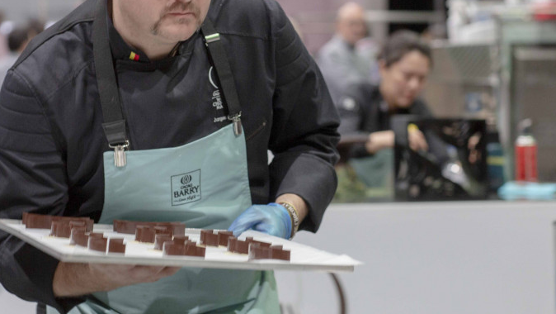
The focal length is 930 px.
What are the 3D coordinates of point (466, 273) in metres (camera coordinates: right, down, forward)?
(0.68, 0.42, 3.33)

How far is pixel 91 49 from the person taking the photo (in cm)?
163

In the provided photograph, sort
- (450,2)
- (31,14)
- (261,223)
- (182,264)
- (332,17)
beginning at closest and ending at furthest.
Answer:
(182,264)
(261,223)
(450,2)
(31,14)
(332,17)

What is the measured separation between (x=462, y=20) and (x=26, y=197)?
376 cm

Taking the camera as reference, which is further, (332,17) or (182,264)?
(332,17)

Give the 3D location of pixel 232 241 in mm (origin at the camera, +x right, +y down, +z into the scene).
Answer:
(-64, 118, 1292)

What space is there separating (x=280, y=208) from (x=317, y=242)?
64.4 inches

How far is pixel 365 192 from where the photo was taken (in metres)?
3.58

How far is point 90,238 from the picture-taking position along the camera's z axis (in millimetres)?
1256

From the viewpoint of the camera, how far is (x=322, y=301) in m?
3.27

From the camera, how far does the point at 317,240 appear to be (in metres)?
3.23

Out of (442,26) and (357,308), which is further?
(442,26)

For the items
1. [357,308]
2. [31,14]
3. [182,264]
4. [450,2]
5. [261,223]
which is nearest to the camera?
[182,264]

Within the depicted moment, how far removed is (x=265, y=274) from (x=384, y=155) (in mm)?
2067

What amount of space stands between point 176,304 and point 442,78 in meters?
3.58

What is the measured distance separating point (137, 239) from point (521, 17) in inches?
127

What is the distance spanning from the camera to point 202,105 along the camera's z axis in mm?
1684

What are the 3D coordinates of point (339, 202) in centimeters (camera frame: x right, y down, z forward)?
(22, 16, 331)

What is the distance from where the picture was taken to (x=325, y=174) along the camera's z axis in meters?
1.79

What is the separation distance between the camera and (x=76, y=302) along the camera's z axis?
1.56m

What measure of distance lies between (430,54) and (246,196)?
2.58m

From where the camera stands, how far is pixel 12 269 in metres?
1.51

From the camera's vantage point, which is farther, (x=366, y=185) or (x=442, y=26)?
(x=442, y=26)
